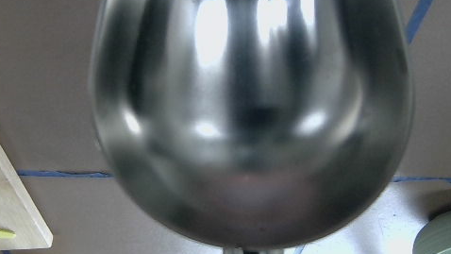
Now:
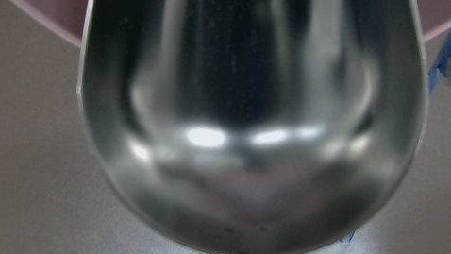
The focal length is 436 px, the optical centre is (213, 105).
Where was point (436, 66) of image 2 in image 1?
out of view
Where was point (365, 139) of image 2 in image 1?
moved
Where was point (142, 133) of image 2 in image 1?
moved
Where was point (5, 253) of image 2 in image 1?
[49, 139]
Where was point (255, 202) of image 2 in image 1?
moved
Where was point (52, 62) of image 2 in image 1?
out of view
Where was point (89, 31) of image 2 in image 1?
on the gripper
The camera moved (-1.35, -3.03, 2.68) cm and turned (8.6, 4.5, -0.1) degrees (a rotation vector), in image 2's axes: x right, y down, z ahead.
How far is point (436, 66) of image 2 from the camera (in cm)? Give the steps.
Match in image 1: out of view, so can't triangulate
Depth: about 28.1 cm
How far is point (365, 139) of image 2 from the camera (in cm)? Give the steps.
Match in image 1: it moved, so can't triangulate
Depth: about 9.8 cm
